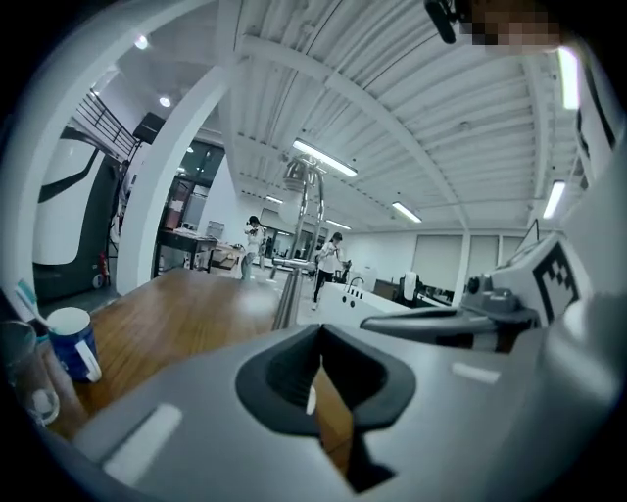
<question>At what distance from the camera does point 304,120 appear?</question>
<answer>The range from the camera to point 304,120 is 155.5 cm.</answer>
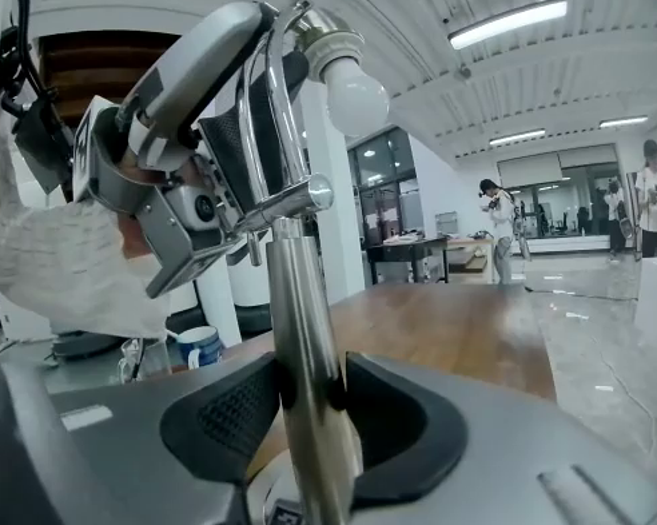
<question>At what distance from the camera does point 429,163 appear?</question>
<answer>The range from the camera to point 429,163 is 436.9 cm.</answer>
